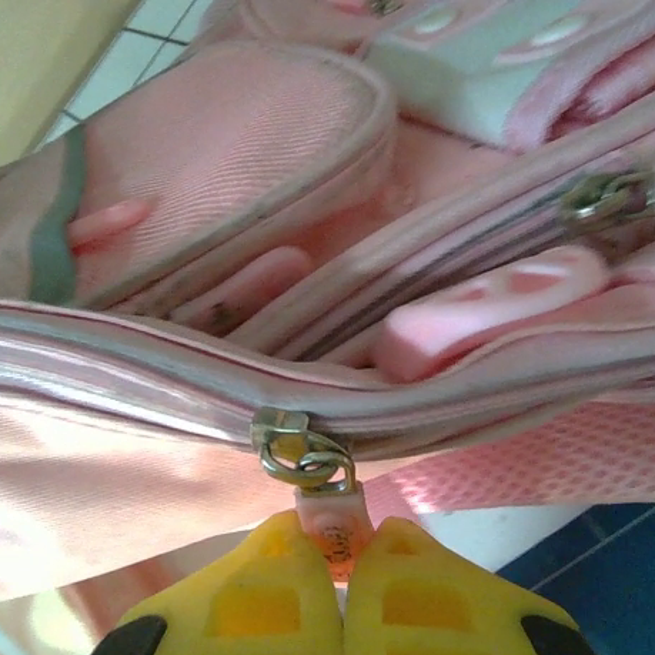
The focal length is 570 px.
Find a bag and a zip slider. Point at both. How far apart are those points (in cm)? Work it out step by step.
Bag: at (464, 236), depth ≈ 12.2 cm
Zip slider: at (300, 457), depth ≈ 9.0 cm
Difference across the image ≈ 5.4 cm
Depth difference = 12.2 − 9.0 = 3.2 cm
Total distance = √(difference across the image² + depth difference²) = √(5.4² + 3.2²) = 6.3 cm
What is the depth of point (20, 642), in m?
0.248
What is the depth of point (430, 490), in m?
0.137
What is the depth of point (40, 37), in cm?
57.0
